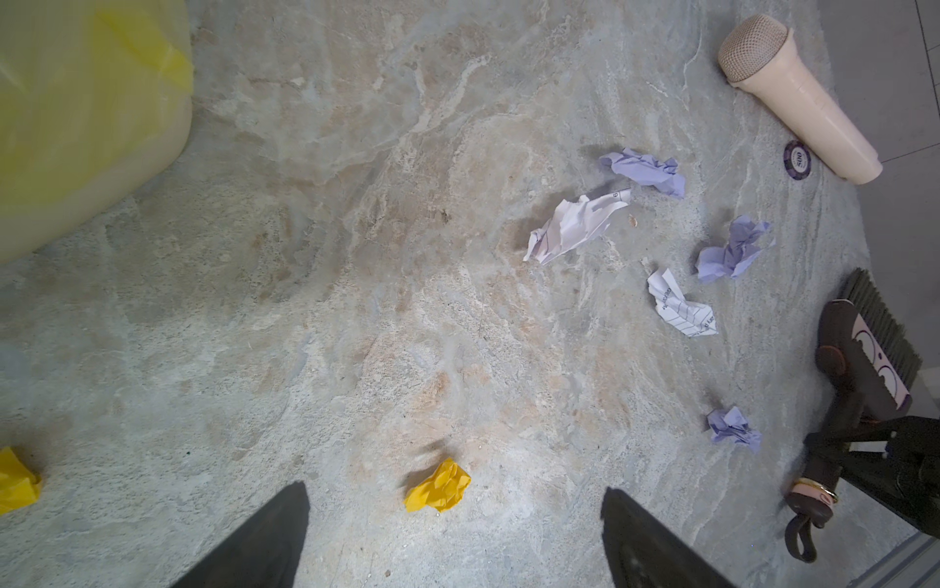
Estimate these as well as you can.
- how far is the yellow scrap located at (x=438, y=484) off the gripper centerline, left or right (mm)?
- left: 8 millimetres
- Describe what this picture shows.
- A top-down view of a mottled grey stone-like surface scattered with crumpled purple, white and yellow paper, with a microphone and a brown brush on the right, a pale bin with a yellow liner at the top left, and dark gripper fingers at the bottom.
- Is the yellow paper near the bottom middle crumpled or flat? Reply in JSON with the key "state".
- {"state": "crumpled"}
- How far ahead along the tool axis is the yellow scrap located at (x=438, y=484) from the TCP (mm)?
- 86 millimetres
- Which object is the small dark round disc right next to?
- The pale microphone
